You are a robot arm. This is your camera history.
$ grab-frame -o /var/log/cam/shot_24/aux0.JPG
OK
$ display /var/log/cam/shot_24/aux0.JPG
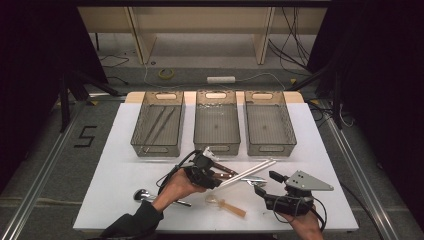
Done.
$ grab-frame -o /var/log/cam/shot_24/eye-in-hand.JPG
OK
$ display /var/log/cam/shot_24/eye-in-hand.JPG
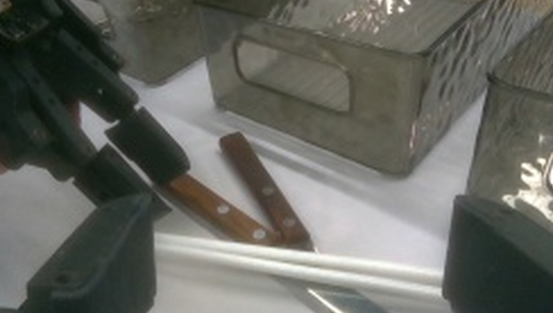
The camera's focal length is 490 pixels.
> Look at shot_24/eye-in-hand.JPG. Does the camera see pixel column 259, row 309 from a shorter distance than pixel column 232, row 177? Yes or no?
Yes
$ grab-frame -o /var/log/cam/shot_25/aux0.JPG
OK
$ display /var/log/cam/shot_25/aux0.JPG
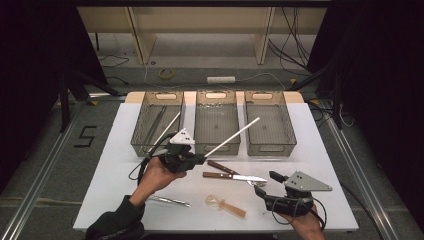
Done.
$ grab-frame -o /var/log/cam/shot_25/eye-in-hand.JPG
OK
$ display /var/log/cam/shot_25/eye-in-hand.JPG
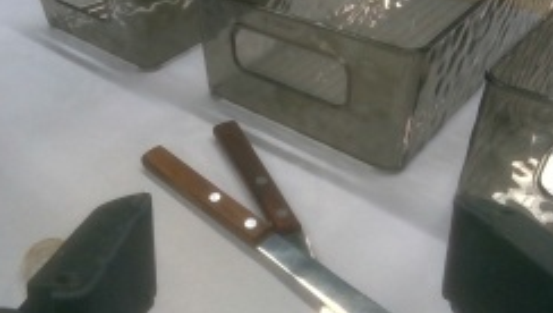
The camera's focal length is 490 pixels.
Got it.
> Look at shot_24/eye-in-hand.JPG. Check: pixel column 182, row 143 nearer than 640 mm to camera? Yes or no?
Yes
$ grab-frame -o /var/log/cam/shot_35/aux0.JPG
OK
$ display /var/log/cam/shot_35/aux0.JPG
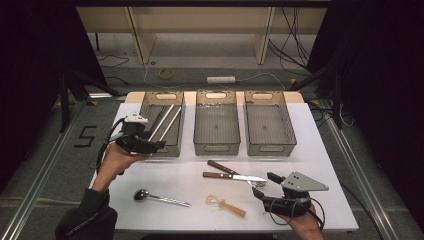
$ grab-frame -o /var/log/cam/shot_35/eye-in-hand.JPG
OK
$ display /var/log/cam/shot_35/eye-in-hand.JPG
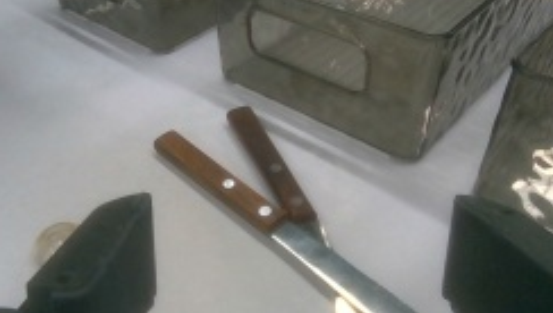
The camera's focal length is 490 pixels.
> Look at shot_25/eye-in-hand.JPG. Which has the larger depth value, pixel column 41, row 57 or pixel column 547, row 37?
Pixel column 41, row 57
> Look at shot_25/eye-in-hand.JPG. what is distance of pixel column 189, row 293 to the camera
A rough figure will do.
222 mm
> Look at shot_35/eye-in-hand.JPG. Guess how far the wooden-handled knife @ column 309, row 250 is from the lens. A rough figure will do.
222 mm
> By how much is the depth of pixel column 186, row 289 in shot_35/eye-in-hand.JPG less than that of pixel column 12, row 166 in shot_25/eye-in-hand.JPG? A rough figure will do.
81 mm
